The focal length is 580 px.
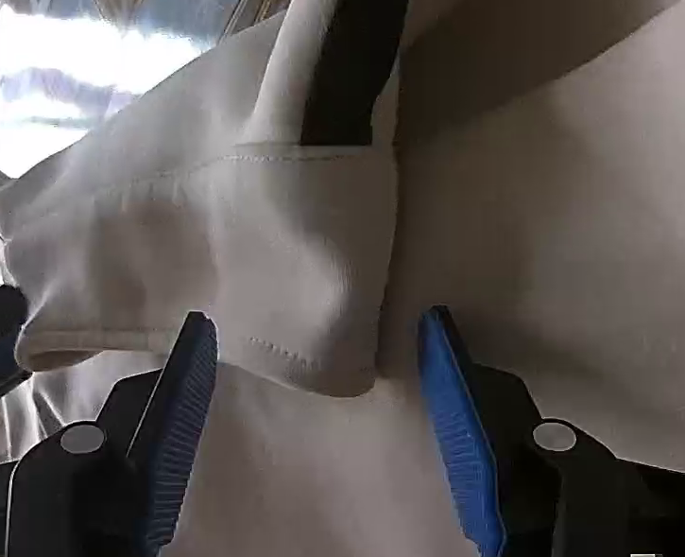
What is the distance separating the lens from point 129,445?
8.1 centimetres

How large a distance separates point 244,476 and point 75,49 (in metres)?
0.264

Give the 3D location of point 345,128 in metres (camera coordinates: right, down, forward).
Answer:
(0.001, -0.031, 0.117)

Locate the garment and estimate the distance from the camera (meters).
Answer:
[679, 227], 0.087 meters

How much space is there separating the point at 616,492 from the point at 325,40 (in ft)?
0.306

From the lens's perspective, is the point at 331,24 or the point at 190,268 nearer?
the point at 331,24

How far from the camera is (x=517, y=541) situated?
6.9 cm

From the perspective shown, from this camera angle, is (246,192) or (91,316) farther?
(91,316)

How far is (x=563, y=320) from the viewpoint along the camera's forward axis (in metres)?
0.106

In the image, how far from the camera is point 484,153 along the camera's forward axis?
115mm

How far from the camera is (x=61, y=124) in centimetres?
31.8

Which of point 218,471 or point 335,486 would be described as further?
point 218,471

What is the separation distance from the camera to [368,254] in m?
0.126

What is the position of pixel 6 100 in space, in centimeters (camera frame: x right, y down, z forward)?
(-28.5, -14.1, 41.4)

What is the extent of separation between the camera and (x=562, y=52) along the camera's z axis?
10.2 cm

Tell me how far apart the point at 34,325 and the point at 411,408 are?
15.0 cm

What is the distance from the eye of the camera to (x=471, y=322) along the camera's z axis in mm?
120

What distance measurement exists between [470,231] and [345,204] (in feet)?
0.089
